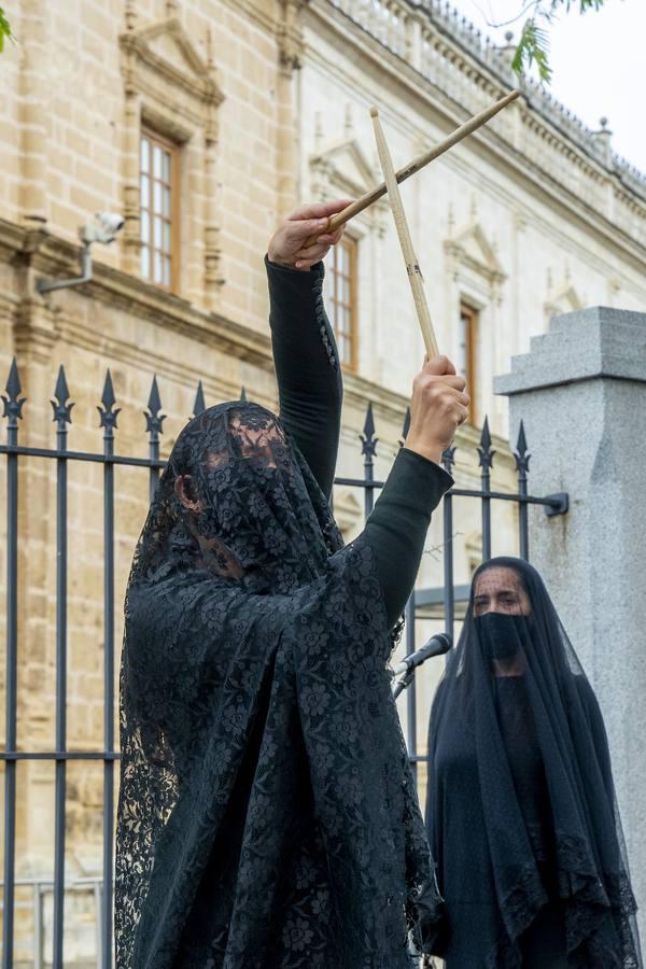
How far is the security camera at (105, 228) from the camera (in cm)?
1483.6
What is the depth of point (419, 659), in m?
4.56
